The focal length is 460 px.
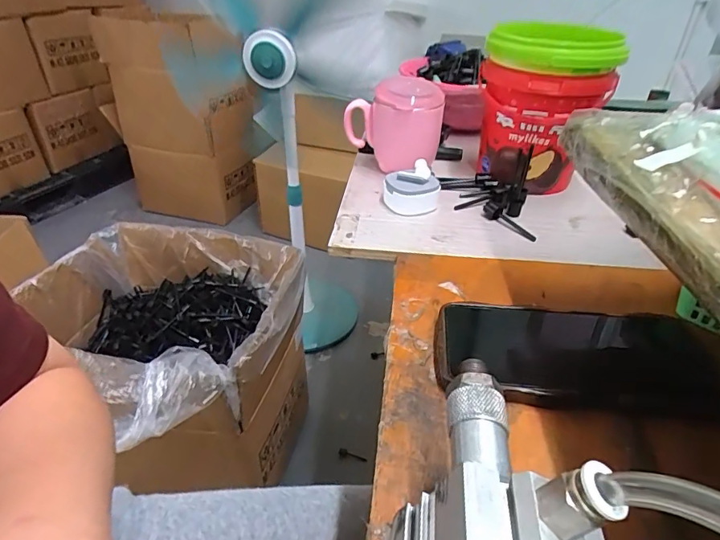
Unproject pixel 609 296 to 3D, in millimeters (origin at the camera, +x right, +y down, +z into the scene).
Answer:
(193, 20, 352)

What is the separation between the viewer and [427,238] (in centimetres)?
42.9

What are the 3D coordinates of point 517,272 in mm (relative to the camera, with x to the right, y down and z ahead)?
(133, 2, 383)

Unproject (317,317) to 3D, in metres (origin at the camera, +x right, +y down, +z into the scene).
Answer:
(-0.124, 0.141, 1.344)

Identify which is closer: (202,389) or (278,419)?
(202,389)

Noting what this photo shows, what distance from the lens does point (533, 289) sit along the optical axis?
0.36m

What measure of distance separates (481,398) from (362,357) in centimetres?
111.6

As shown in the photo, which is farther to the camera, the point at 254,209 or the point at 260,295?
the point at 254,209

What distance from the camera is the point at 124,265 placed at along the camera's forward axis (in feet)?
3.29

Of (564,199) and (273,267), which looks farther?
(273,267)

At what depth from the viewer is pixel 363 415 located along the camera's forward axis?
1093mm

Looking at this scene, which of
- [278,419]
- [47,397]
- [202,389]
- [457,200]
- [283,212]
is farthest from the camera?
[283,212]

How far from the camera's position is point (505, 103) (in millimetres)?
462

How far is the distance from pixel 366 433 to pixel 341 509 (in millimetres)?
678

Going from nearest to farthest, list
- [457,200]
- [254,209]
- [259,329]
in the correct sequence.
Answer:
1. [457,200]
2. [259,329]
3. [254,209]

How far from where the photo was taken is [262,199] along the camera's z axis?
1716mm

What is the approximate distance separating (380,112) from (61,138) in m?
2.06

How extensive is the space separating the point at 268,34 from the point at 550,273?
75.8cm

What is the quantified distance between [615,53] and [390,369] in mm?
370

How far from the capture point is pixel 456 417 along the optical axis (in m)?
0.18

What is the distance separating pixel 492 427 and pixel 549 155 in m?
0.38

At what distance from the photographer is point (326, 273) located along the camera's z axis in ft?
5.38

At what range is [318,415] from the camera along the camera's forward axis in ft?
3.68
